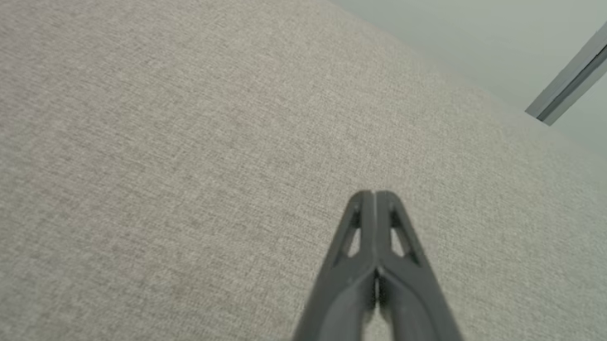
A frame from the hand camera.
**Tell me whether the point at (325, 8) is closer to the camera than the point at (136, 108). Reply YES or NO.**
NO

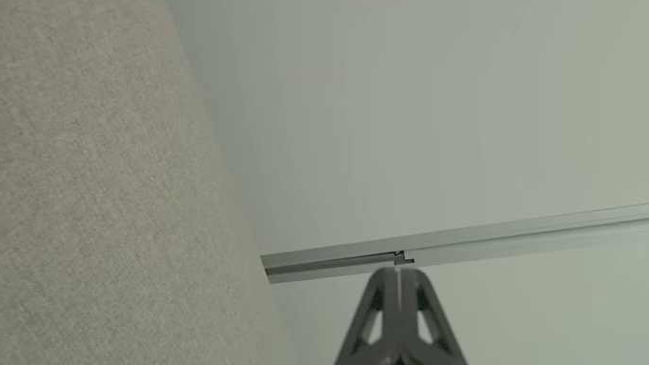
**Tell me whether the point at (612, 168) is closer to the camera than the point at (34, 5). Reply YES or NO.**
NO

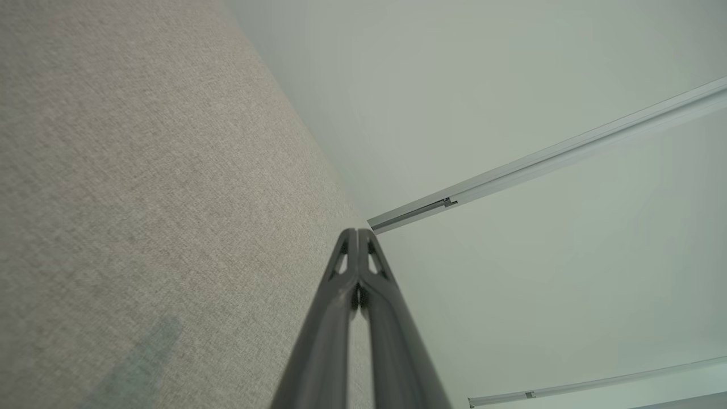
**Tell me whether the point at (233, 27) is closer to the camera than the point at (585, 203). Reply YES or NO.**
YES

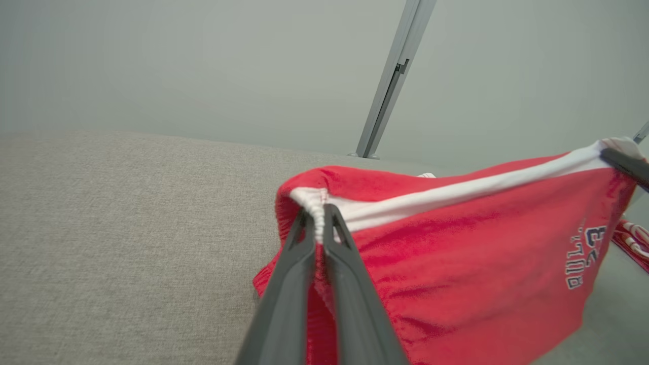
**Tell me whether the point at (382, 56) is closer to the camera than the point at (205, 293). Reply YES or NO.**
NO

